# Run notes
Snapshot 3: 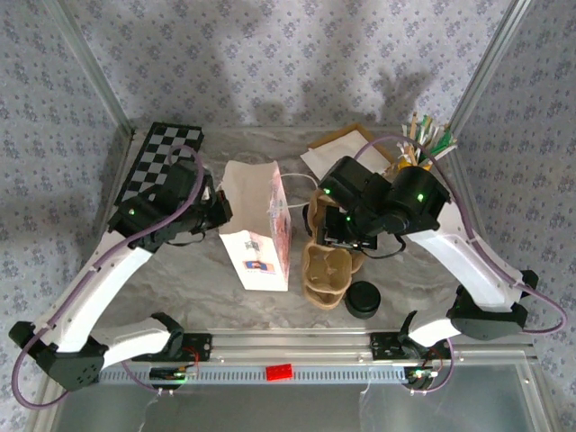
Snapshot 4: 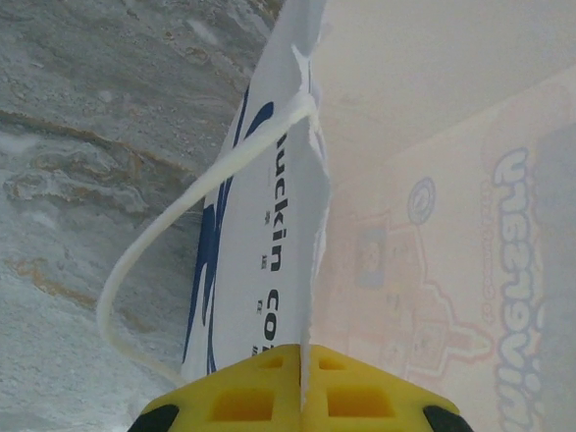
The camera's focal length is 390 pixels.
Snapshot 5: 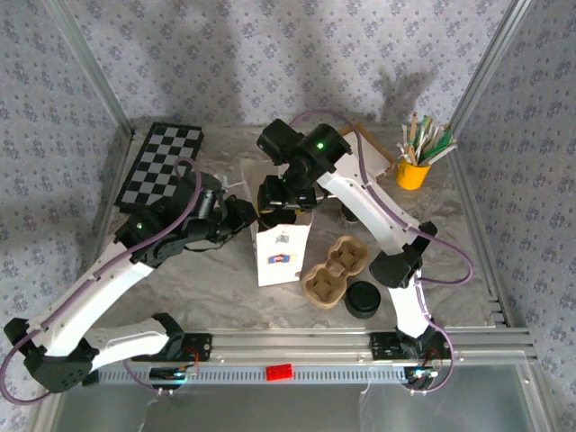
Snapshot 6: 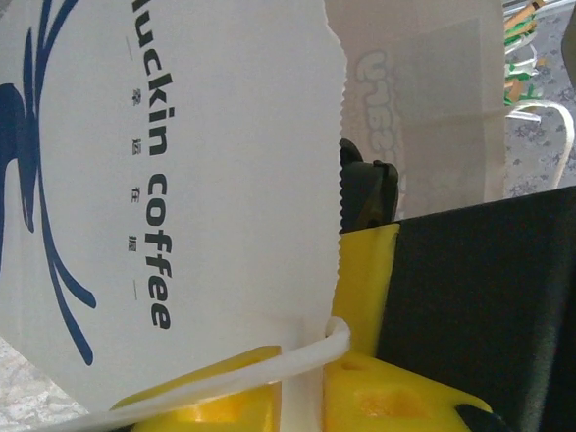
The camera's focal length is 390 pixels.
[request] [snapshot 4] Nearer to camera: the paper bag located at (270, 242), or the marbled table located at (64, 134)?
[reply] The paper bag is closest.
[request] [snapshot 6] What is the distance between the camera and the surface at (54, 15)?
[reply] Depth: 17.7 centimetres.
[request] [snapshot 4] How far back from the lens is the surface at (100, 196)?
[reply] Estimated at 32.4 centimetres.
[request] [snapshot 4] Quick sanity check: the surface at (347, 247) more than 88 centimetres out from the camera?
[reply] No
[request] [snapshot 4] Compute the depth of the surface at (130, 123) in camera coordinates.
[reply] Roughly 34.0 centimetres.
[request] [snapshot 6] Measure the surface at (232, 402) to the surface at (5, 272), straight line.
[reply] It's about 26.3 centimetres.
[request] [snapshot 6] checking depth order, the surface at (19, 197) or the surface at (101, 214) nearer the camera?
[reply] the surface at (101, 214)
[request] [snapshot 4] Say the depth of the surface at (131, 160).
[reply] About 33.8 centimetres from the camera.
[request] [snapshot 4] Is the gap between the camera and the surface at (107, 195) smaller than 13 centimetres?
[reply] No
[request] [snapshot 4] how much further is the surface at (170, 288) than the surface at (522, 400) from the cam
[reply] Depth difference is 11.2 centimetres.
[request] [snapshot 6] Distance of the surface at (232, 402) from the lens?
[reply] About 6.8 centimetres.
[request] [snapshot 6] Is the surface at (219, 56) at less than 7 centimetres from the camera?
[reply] No
